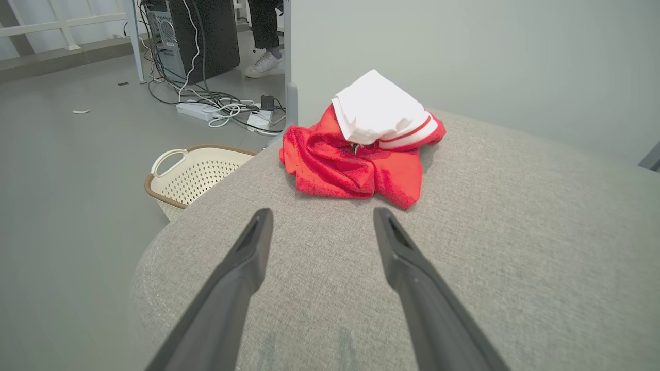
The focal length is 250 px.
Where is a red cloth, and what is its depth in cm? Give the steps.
Pixel: (337, 171)
Opposite edges: (283, 141), (419, 162)
Size in the image = √((419 − 283)² + (162 − 141)²) = 138 px
Actual size ≈ 13.4 cm
Distance from the camera = focal length × actual size / size in the image = 250 × 13.4 / 138 = 24.3 cm
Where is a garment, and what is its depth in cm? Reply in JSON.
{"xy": [260, 30], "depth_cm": 117.6}
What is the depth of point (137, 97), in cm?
113.2
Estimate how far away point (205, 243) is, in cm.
21.1
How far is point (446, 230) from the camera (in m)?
0.214
